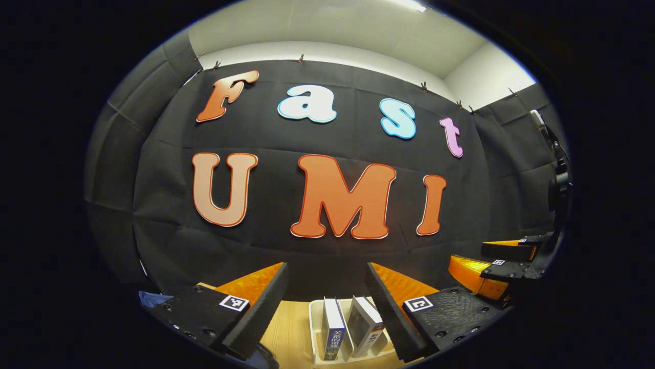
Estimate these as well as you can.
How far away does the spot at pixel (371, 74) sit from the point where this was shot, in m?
About 0.625 metres.
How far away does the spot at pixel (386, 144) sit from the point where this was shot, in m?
About 0.614 metres.
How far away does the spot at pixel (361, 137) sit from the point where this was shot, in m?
About 0.600 metres.
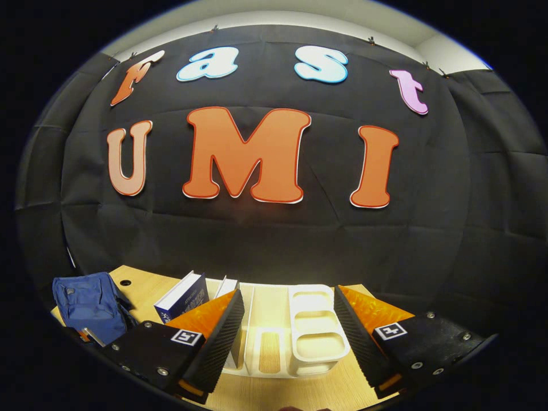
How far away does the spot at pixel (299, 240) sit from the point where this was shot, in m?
About 0.527 metres.
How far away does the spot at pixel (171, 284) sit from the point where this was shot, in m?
About 0.562 metres.
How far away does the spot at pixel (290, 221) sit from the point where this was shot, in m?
About 0.512 metres.
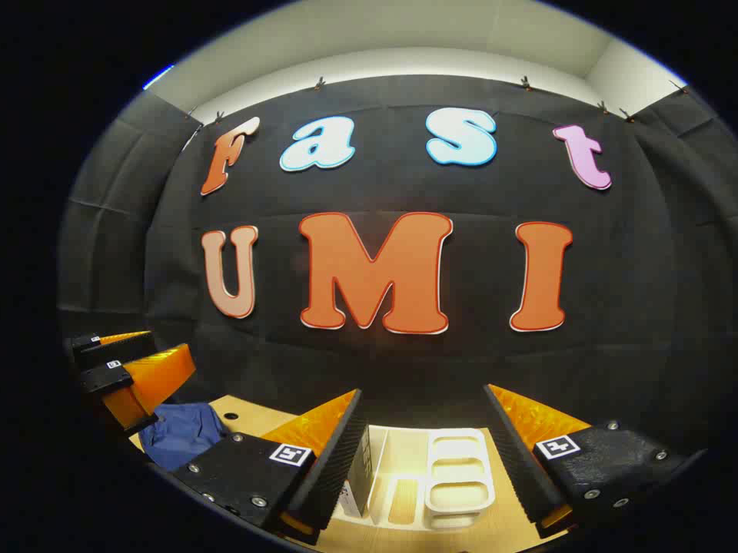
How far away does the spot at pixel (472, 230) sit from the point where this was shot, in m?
About 0.487 metres.
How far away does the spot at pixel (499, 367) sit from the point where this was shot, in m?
About 0.480 metres.
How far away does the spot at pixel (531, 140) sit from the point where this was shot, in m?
About 0.458 metres.
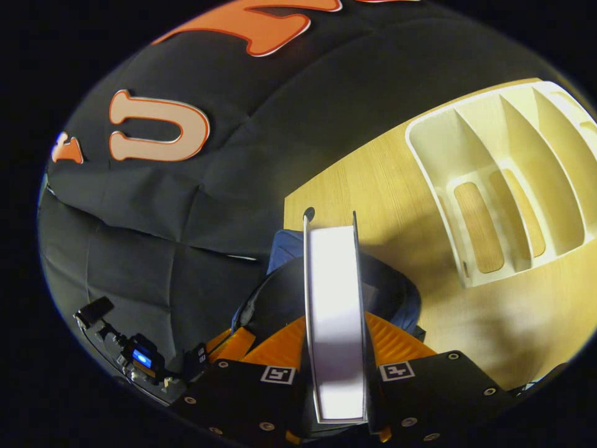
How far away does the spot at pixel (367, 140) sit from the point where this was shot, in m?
About 0.483 metres.
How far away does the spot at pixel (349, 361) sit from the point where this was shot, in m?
About 0.091 metres.
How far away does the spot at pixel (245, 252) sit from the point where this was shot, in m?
About 0.785 metres.
